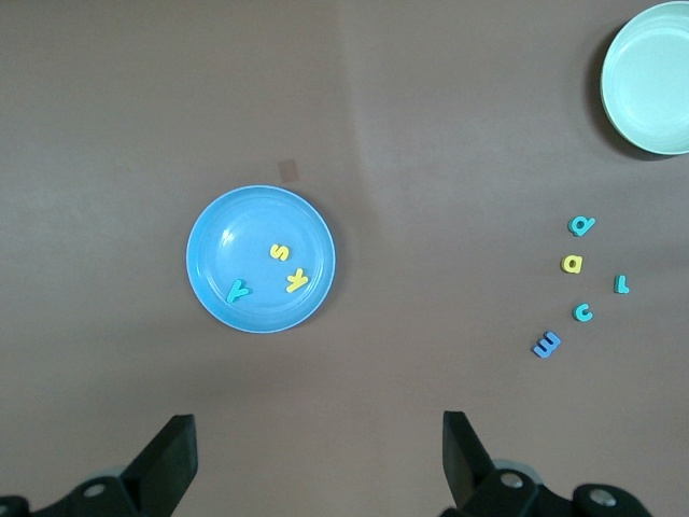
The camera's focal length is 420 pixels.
Question: Looking at this photo, what's the depth of the point at column 185, row 479, in cm?
Answer: 14.1

Question: Distance of the blue plate @ column 231, row 238 from the lens, in cm? If something is missing from the image, reply 'none'.
Answer: 57.0

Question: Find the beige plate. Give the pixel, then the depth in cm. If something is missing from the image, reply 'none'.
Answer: none

Question: Looking at this photo, what's the depth of the pale green plate @ column 651, row 75, in cm? If something is missing from the image, reply 'none'.
Answer: 56.4

